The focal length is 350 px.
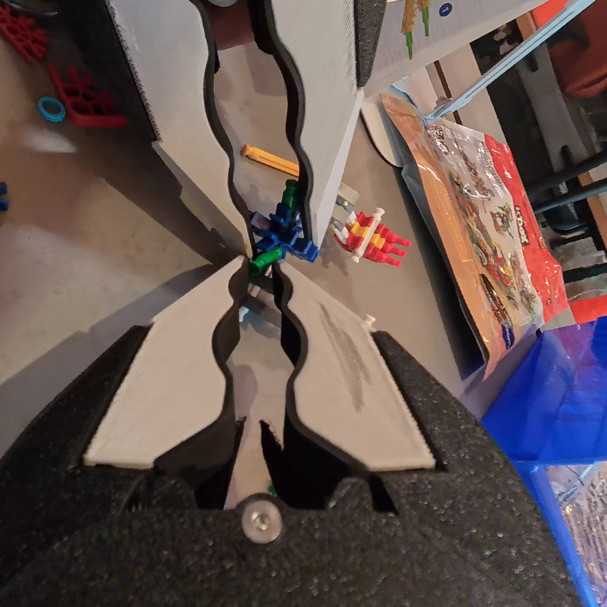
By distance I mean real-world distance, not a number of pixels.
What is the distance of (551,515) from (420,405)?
0.207 meters

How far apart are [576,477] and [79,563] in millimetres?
302

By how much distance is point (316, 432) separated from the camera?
70mm

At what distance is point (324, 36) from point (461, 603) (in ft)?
0.437

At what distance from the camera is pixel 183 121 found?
109 millimetres

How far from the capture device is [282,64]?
0.374ft

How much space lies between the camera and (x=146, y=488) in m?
0.058

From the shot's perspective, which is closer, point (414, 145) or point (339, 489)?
point (339, 489)

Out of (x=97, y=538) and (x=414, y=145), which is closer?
(x=97, y=538)

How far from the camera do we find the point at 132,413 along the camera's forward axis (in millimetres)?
68

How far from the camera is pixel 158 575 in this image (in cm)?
4.4

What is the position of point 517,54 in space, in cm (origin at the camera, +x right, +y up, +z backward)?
(15.8, 19.1, -28.6)

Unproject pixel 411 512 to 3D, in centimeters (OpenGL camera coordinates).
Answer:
(1.6, -3.4, -5.9)

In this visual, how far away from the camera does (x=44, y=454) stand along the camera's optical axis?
5.9cm

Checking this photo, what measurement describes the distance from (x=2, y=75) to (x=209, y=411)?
15.2 centimetres

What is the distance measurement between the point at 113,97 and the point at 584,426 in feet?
0.979

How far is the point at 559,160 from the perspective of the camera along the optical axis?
119.7 cm

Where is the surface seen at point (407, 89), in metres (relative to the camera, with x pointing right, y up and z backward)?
(0.094, 0.207, -0.347)

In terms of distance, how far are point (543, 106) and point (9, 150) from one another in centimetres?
149.7

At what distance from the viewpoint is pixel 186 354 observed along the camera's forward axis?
0.084 meters
